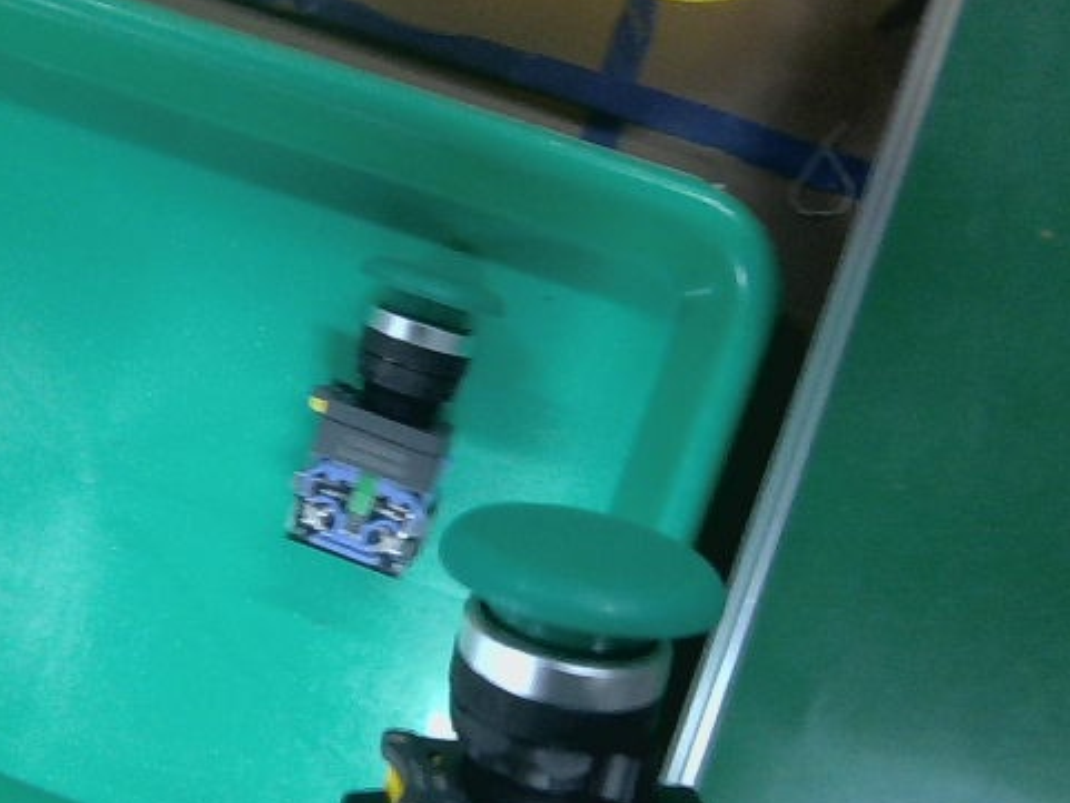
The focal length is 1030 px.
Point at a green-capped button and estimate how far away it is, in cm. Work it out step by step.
Location: (561, 568)
Edge pixels: (442, 551), (724, 593)
Size in pixels = sqrt((724 - 442)^2 + (593 - 551)^2) = 285 px
Real size: about 4.0 cm
Distance = focal length * real size / size in pixels = 1030 * 4.0 / 285 = 14.5 cm
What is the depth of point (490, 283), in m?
0.280
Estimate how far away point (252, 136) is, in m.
0.279
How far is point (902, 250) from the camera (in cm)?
20.5
